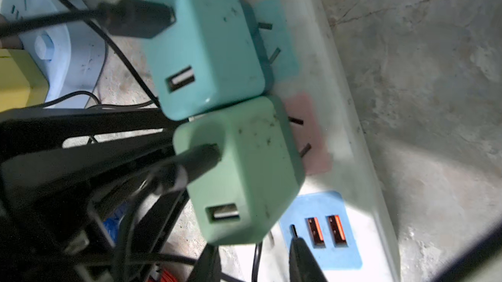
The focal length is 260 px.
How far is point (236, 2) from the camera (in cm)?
10.1
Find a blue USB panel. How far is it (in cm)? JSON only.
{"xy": [322, 233], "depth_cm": 11.8}
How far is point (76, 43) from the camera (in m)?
0.19
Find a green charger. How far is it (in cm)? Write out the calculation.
Location: (243, 169)
Endpoints: (222, 109), (264, 235)
Size in the image = √((264 − 222)² + (235 − 109)²) = 133 px
Real size ≈ 4.0 cm
Depth = focal length × real size / size in the image = 260 × 4.0 / 133 = 7.8 cm
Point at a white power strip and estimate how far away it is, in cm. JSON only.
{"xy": [334, 118], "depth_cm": 10.8}
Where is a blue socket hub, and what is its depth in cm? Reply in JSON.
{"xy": [53, 47], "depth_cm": 19.0}
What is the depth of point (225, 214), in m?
0.08
